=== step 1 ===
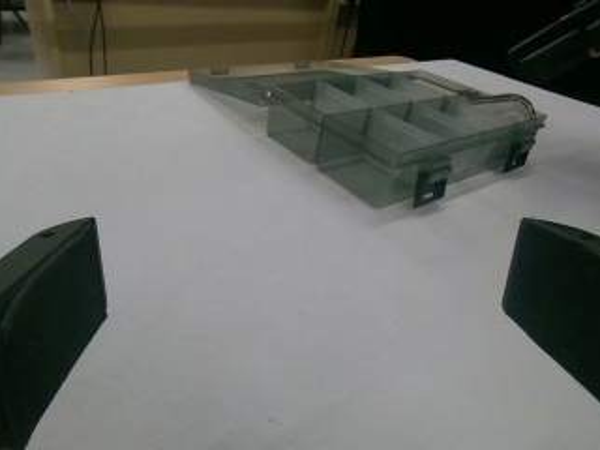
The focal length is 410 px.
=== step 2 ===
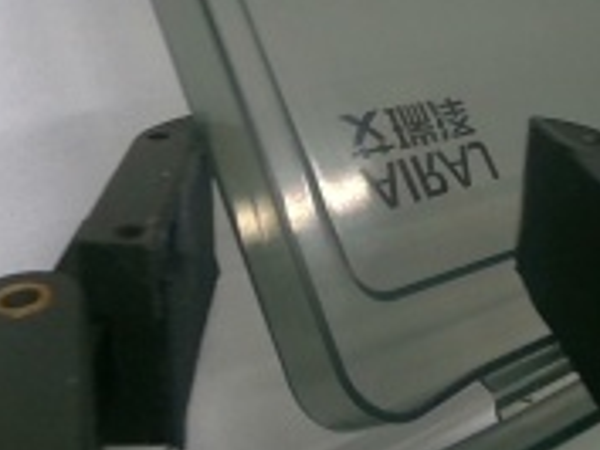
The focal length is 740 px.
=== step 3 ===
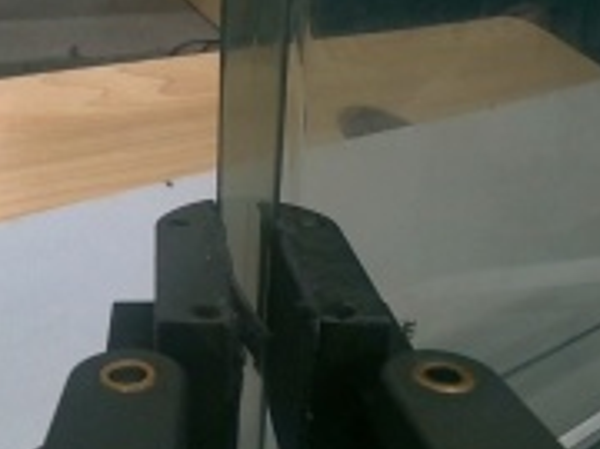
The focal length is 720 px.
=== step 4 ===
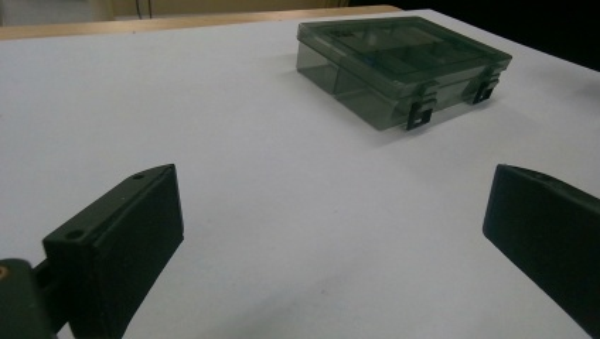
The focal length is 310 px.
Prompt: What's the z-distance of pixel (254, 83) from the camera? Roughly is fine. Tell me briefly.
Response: Around 29 cm.

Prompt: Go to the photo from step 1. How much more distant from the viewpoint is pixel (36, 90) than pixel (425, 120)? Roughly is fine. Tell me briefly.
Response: It's 6 cm farther away.

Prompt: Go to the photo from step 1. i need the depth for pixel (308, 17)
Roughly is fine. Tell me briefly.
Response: It's 173 cm away.

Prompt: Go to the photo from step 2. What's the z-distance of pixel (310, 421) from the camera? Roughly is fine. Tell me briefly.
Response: 10 cm, roughly.

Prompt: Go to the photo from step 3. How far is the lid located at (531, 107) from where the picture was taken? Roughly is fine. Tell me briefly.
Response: The camera is 18 cm from the lid located at (531, 107).

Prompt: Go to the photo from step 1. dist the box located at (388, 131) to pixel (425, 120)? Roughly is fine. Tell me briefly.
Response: Just about 5 cm.

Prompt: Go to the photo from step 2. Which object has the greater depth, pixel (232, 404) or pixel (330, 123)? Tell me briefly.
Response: The farther one is pixel (330, 123).

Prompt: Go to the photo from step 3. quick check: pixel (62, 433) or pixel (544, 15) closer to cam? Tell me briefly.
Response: pixel (62, 433)

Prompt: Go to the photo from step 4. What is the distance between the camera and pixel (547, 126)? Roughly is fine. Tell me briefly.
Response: Estimated at 31 cm.

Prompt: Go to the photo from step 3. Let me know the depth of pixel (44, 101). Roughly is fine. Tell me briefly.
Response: Roughly 29 cm.

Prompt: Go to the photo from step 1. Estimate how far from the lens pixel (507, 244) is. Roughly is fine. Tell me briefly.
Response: Somewhere near 26 cm.

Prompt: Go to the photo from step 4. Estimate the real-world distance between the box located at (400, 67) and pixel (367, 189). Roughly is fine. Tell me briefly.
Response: Close to 13 cm.

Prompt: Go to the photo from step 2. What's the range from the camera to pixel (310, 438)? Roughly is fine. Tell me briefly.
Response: 10 cm or so.

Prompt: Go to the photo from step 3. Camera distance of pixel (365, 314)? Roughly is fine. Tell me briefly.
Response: I'd estimate 8 cm.

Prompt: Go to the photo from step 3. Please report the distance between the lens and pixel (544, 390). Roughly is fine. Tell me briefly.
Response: It's 21 cm away.

